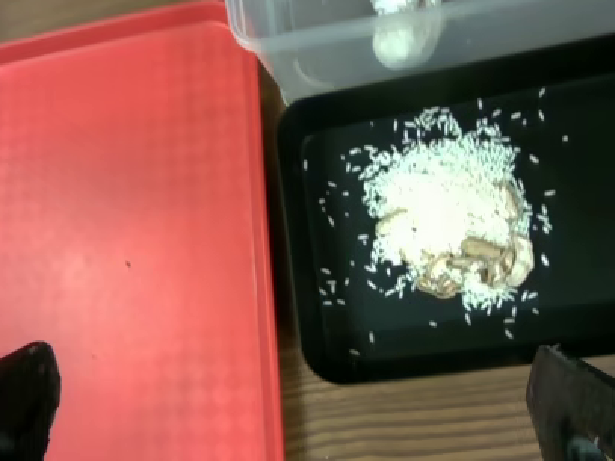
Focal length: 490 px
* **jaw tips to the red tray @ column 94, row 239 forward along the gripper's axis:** 26 cm
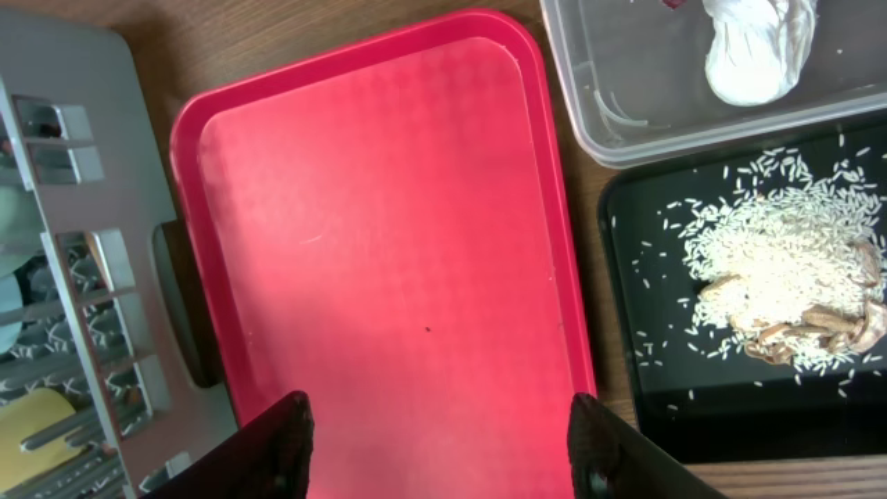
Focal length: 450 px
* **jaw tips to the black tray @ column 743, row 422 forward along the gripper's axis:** 15 cm
